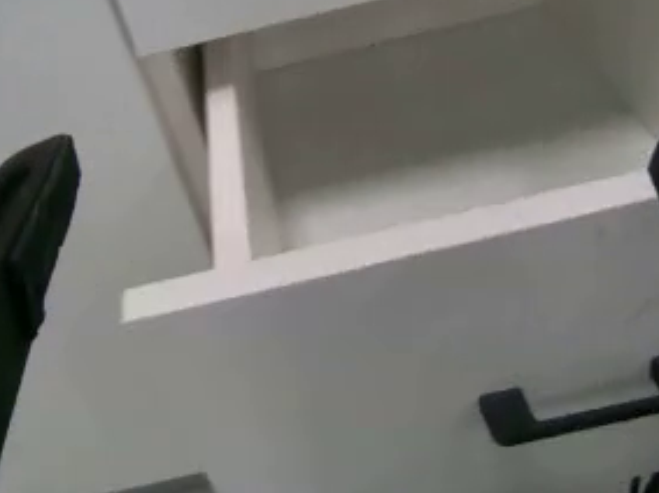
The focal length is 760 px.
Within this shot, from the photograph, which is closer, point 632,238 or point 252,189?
point 632,238

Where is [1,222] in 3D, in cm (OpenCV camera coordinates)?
(-4.6, -0.3, 10.6)

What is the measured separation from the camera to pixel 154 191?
19.14 inches

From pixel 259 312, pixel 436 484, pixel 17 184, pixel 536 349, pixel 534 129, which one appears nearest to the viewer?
pixel 17 184

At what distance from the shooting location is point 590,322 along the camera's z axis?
13.13 inches

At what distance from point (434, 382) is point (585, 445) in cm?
10.8

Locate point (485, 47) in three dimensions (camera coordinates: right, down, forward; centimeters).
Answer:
(13.8, -17.8, 67.4)

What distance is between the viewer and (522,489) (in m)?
0.419

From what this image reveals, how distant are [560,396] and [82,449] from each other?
1.424ft

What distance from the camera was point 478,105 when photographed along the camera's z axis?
0.624 meters

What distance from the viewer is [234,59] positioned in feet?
1.584

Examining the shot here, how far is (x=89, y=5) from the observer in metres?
0.402

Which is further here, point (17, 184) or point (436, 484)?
point (436, 484)

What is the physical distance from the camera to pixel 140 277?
53.1 centimetres

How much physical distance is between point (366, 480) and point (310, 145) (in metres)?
0.309

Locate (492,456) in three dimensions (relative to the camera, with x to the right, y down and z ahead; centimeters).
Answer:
(8.2, 10.6, 39.3)

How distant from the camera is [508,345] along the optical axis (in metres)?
0.335

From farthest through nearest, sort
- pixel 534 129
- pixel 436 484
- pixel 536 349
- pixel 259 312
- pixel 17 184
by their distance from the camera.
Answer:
pixel 534 129, pixel 436 484, pixel 536 349, pixel 259 312, pixel 17 184

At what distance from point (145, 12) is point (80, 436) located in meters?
0.377

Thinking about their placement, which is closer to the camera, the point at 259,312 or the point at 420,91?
the point at 259,312

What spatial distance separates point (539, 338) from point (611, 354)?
1.60 inches

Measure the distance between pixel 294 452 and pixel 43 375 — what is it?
0.296m

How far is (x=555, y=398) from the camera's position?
366 millimetres
